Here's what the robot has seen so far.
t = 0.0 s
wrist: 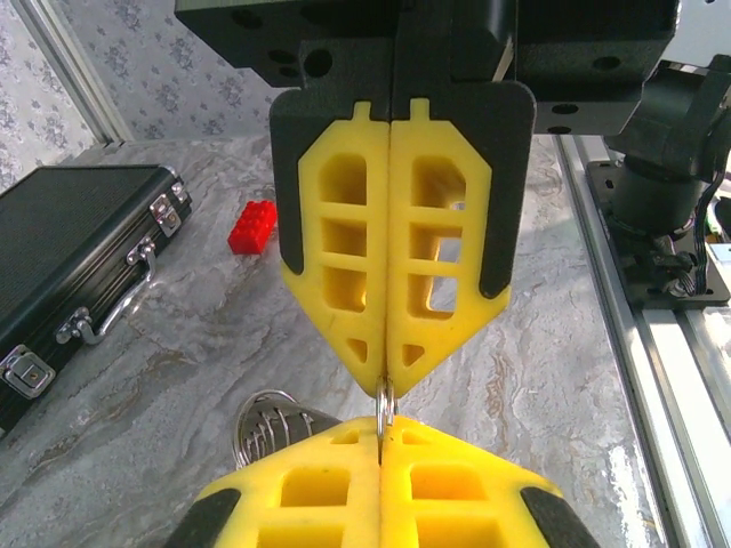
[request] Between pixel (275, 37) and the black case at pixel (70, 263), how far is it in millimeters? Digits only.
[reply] 373
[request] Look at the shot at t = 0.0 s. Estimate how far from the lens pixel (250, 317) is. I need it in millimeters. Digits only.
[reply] 397
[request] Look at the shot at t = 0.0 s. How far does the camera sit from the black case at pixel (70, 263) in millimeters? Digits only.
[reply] 382
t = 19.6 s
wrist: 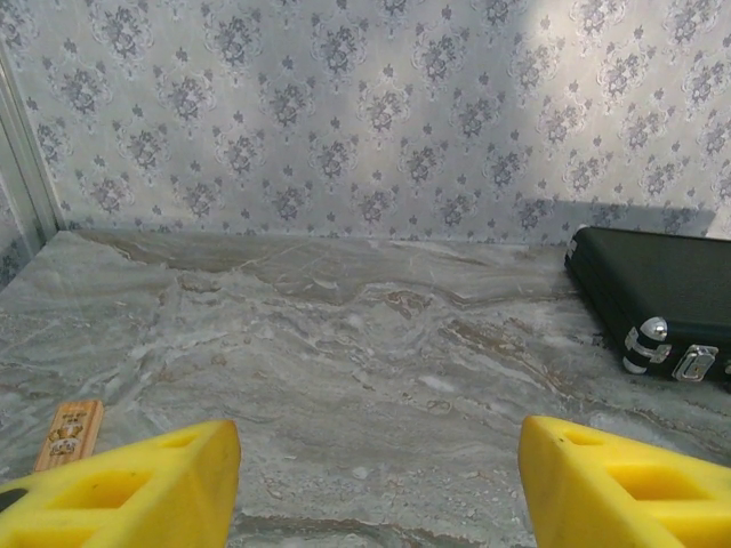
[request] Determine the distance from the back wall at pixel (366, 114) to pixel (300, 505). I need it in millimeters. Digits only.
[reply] 433
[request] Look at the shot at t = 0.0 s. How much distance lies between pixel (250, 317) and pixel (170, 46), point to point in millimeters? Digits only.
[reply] 518
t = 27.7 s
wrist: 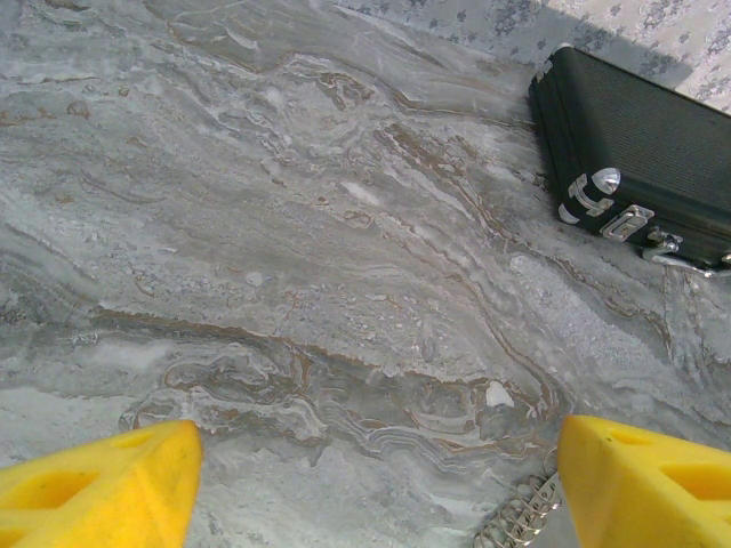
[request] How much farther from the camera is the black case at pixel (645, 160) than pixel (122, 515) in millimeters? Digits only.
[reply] 325
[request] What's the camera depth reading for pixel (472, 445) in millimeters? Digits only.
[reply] 279
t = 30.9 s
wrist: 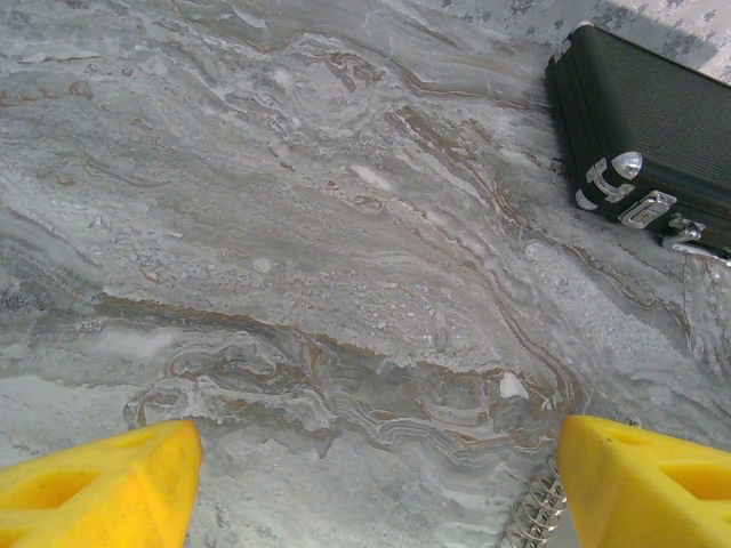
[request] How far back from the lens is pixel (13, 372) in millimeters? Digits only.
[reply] 207
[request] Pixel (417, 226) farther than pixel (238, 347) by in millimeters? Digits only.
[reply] 84
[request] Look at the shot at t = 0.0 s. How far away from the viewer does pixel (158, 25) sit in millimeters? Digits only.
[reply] 658
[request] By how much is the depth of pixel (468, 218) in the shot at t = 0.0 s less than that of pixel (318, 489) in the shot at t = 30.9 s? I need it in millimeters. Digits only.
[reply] 142
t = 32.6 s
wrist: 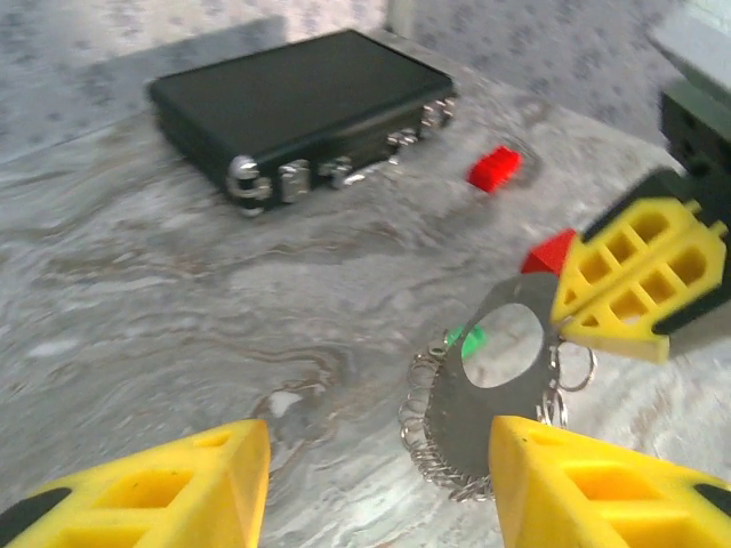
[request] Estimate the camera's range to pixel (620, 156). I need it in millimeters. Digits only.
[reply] 569
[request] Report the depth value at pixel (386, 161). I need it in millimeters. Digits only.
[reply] 510
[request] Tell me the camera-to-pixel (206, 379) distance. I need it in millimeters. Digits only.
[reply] 326
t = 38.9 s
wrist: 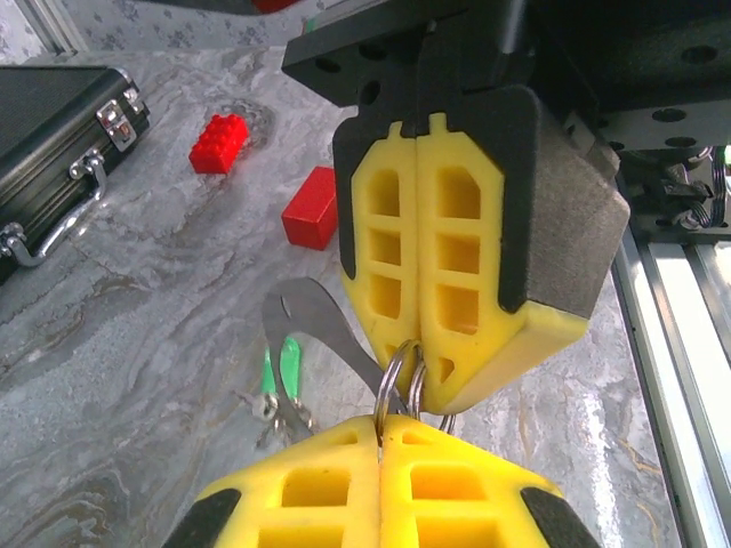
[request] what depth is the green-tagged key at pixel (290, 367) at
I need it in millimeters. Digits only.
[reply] 272
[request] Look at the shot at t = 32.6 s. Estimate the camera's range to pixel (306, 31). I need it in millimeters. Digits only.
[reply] 715
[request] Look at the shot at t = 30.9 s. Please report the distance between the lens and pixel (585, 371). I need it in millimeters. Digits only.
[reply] 322
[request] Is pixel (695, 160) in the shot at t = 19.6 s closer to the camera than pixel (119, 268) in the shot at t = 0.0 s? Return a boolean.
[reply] False
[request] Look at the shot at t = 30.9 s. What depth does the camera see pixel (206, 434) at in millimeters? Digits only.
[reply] 222
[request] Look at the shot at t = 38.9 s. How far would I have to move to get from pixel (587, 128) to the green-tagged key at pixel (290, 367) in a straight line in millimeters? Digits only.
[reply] 217
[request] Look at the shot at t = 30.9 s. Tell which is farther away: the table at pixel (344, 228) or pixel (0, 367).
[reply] table at pixel (344, 228)
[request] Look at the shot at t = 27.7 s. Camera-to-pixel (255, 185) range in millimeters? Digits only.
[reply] 319
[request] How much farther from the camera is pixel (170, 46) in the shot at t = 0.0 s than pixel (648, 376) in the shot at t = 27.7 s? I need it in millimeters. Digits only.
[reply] 315
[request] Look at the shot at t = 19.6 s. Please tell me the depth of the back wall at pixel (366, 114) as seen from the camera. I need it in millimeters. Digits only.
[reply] 550
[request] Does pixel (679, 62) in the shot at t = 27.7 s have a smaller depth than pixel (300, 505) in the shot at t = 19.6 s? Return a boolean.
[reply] False
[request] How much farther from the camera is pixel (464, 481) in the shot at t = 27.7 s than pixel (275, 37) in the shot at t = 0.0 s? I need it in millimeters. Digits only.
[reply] 168
